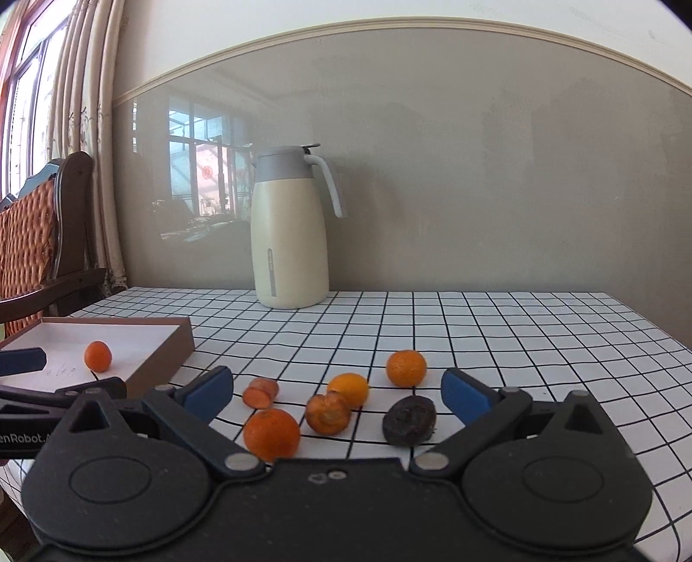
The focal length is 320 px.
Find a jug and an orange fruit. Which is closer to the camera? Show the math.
Jug: pixel (286, 219), depth ≈ 50.2 cm
Orange fruit: pixel (407, 367), depth ≈ 29.3 cm
Compare the depths: 29.3 < 50.2
Closer: orange fruit
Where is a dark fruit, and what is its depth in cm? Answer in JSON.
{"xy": [409, 420], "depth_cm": 21.8}
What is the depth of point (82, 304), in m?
0.653
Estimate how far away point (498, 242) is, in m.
0.560
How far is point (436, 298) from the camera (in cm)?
54.7
